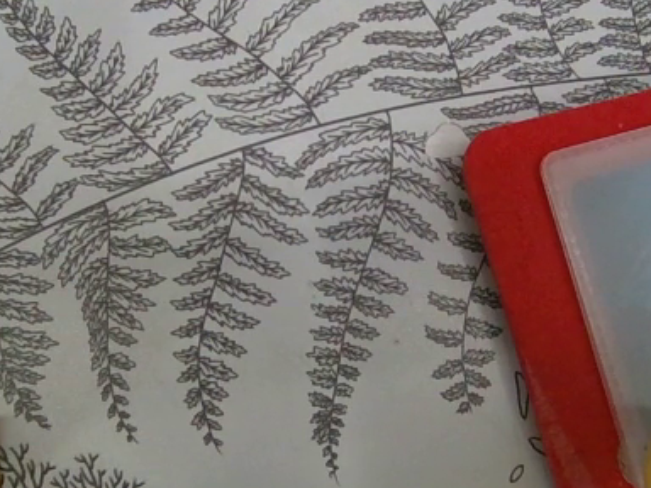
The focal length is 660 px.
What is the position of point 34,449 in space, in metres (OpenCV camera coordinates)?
(-0.043, 0.030, 0.097)

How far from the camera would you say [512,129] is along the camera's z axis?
0.338ft

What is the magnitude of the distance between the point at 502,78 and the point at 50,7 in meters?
0.076

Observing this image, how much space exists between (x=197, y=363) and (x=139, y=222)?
0.077 feet

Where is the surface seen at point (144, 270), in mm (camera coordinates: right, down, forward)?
(-28, 4, 101)

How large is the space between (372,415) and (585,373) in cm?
3.2

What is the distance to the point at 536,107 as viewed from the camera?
0.111m

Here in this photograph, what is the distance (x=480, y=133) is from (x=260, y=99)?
3.5cm

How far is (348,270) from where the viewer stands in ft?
0.343

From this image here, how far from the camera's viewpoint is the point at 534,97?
0.365ft

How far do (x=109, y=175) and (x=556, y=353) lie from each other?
0.242ft

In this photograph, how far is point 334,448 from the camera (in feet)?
0.332

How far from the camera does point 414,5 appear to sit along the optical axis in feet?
0.364

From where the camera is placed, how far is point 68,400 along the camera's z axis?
0.098 meters

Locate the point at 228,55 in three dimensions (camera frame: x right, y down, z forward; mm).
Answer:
(-16, -31, 107)

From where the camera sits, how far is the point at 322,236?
0.344 ft

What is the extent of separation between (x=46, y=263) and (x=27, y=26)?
39 millimetres

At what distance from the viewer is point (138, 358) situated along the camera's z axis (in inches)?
3.93
